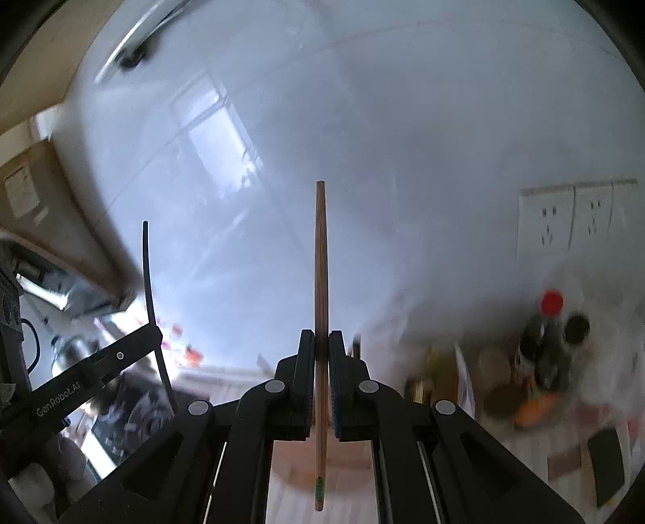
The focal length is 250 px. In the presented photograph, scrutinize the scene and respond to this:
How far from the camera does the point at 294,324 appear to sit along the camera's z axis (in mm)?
330

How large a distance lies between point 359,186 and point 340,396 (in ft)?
0.553

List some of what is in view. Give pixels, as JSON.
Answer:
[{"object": "red cap", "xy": [551, 302]}, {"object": "lighter bamboo chopstick", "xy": [321, 262]}]

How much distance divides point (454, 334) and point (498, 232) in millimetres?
143

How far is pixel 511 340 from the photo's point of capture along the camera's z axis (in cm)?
25.4

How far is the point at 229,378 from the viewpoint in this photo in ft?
1.701

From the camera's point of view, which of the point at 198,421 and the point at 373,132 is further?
the point at 373,132

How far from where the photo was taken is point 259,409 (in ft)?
0.202

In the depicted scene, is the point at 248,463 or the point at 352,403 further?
the point at 352,403

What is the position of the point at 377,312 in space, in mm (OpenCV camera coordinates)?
(65, 45, 278)

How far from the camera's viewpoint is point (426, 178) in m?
0.178

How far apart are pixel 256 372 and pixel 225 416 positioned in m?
0.429

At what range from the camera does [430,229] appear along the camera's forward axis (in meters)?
0.204

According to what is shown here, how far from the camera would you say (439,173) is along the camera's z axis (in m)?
0.172

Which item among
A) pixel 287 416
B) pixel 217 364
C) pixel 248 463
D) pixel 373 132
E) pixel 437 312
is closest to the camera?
pixel 248 463

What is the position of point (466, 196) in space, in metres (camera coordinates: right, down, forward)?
(0.122, -0.065, 0.176)

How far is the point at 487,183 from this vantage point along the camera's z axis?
164mm

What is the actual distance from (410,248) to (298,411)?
190 mm
